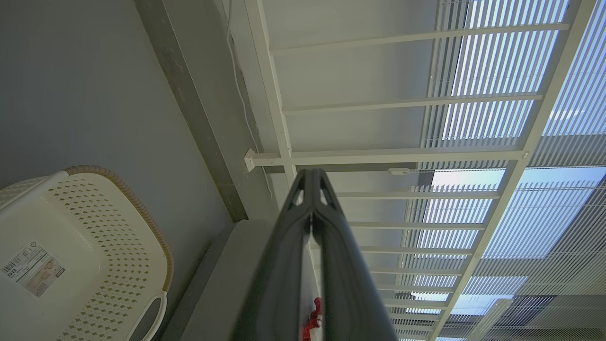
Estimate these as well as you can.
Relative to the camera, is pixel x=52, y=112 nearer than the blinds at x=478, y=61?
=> yes
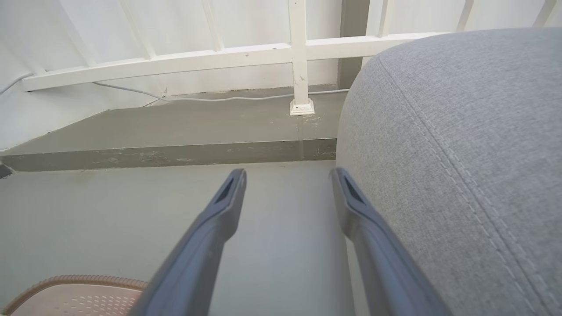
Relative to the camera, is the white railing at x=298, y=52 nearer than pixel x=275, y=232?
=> no
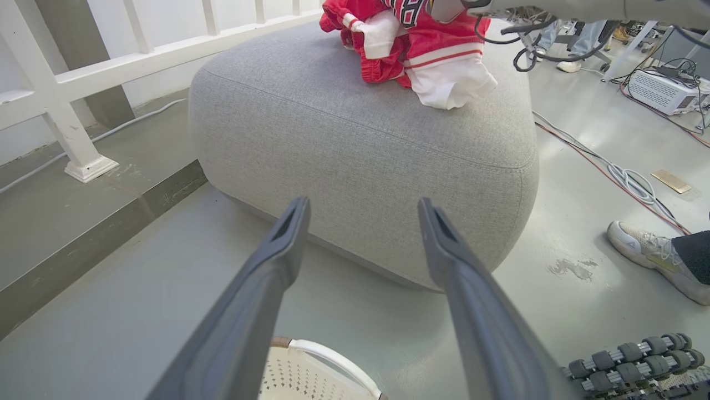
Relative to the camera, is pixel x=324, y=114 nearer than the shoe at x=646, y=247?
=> yes
